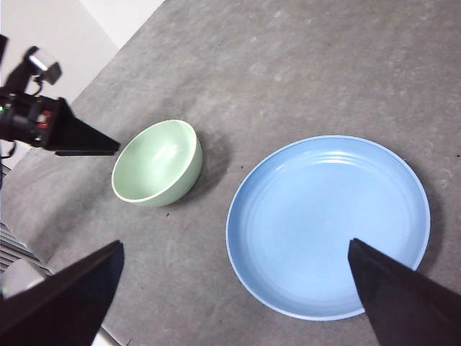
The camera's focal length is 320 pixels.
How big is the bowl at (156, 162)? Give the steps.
Actual size ≈ 13.6 cm
Opposite edges: (115, 195), (198, 140)
Size in pixels = √((198 − 115)² + (195 − 140)²) = 100 px
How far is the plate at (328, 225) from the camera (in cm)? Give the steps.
Actual size ≈ 19.8 cm
Opposite edges: (247, 290), (404, 161)
Size in pixels = √((404 − 247)² + (290 − 161)²) = 203 px
Depth = focal length × actual size ÷ size in pixels = 320 × 19.8 ÷ 203 = 31.2 cm
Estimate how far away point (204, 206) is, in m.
0.43
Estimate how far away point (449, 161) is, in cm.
32.9
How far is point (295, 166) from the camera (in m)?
0.39
